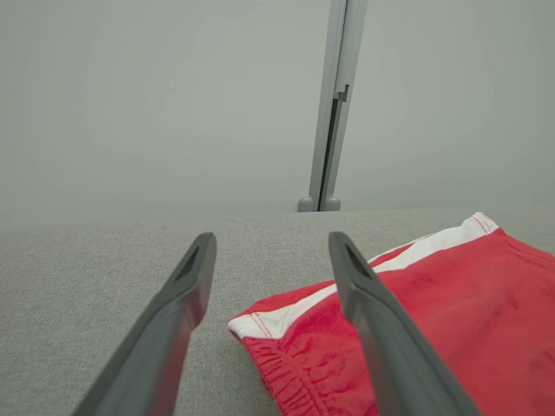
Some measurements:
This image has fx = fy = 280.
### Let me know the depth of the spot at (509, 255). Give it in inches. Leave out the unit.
10.8

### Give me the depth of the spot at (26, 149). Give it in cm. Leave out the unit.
60.0

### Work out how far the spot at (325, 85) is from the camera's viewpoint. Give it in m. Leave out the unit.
0.625

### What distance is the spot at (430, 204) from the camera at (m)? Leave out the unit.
0.805

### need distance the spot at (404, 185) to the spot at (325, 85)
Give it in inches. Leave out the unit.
13.6

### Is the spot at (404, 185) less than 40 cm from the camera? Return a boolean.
False

